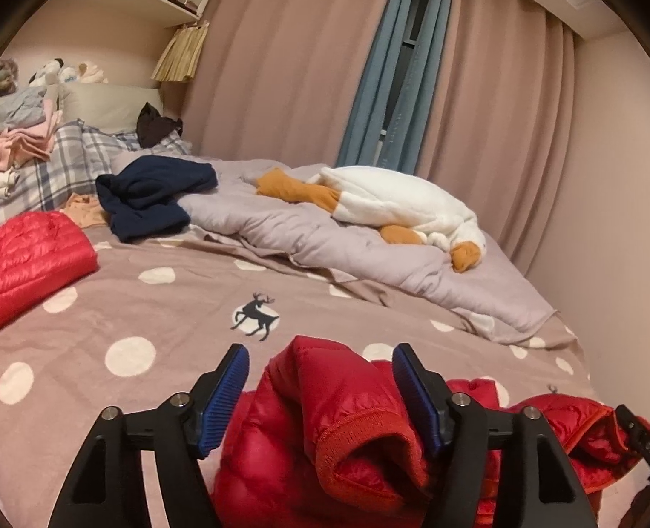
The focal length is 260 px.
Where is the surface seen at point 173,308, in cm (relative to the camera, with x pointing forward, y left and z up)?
(31.9, 21.1, -5.9)

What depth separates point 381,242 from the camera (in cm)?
57.9

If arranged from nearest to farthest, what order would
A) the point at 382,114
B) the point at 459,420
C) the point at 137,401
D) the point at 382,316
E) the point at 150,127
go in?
the point at 459,420, the point at 137,401, the point at 382,316, the point at 150,127, the point at 382,114

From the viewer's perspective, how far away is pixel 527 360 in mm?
384

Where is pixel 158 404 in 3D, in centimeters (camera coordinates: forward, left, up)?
(18.6, 16.0, -13.2)

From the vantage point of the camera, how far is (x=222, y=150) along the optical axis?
1252 millimetres

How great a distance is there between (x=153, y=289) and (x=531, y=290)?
970mm

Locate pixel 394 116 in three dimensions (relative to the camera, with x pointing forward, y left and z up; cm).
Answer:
(107.9, -32.9, 70.9)

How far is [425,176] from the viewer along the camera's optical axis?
111.7 centimetres

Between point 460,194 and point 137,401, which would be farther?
point 460,194

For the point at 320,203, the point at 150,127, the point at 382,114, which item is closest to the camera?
the point at 320,203

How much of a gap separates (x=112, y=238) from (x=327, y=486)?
1.909 ft

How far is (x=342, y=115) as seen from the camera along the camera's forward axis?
1110 mm

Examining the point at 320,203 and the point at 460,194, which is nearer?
the point at 320,203

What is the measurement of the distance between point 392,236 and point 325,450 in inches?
23.79

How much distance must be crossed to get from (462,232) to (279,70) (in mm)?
1159

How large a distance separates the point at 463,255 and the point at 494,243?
55.2 cm

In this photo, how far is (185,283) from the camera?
14.80 inches

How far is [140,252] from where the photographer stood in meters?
0.408

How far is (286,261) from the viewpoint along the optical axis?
19.79 inches

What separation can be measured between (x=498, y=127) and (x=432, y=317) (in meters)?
1.131

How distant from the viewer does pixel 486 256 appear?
31.33 inches
